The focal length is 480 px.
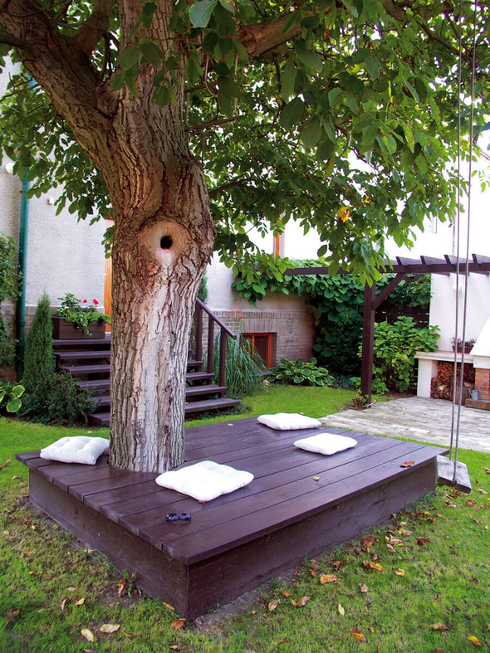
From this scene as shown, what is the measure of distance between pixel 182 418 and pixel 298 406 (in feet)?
13.4

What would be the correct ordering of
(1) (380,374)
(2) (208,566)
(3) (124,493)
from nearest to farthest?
(2) (208,566)
(3) (124,493)
(1) (380,374)

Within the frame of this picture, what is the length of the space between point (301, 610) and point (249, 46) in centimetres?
306

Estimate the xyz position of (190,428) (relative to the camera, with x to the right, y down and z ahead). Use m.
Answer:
(-0.47, 0.87, 4.12)

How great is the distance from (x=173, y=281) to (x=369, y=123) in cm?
142

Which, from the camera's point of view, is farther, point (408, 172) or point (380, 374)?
point (380, 374)

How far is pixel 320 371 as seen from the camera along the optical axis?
9344 mm

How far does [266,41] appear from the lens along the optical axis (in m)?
2.89

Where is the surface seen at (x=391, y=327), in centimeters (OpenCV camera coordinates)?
(274, 1, 908)

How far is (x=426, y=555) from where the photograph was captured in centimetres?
284

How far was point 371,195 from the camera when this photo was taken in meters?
3.75

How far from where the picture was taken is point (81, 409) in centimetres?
526

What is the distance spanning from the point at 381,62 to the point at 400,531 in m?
2.69

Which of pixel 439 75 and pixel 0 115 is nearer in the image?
pixel 439 75

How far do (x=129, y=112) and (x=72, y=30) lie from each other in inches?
65.7

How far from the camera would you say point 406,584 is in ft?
8.25

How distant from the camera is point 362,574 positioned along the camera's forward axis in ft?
8.46

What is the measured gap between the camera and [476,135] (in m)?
2.97

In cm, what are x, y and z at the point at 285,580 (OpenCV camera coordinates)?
(20, 128, 245)

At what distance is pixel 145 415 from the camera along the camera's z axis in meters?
2.95

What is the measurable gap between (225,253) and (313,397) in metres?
3.99

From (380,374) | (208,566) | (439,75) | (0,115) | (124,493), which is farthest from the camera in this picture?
(380,374)

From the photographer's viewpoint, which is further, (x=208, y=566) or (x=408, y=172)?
(x=408, y=172)
